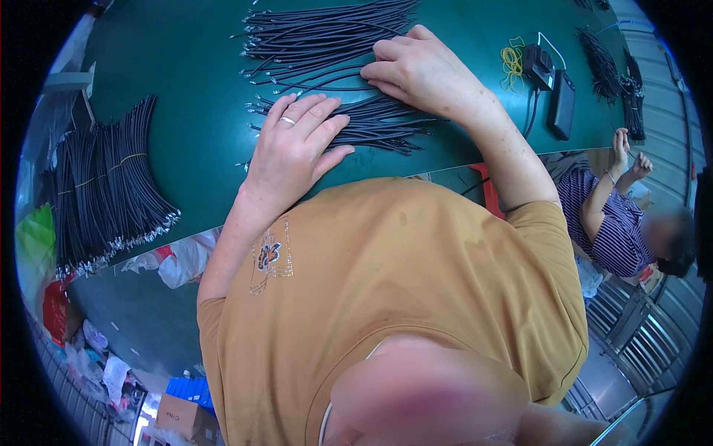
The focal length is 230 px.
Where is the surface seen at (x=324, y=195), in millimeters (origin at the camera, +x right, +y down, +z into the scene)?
(-49, -36, 269)

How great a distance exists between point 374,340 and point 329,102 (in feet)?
0.82

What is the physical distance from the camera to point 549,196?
0.25m

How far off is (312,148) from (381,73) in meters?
0.11

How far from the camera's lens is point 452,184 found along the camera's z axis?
3.860 ft

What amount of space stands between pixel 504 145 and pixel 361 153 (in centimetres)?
18.7

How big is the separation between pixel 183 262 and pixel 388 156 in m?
0.64

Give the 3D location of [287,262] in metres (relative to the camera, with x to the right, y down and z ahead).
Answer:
(-0.072, 0.035, 0.203)

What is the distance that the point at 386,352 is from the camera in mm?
143

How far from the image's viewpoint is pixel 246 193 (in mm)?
245

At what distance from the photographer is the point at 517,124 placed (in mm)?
315

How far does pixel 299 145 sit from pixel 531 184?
299 mm

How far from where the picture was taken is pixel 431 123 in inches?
11.80

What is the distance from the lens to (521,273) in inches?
6.69

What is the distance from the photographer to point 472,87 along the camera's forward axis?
194 mm

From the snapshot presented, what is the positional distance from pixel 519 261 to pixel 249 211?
29.8 cm

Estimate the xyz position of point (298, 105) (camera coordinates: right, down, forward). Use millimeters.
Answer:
(-76, -135, 223)

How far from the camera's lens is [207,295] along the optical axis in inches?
10.67
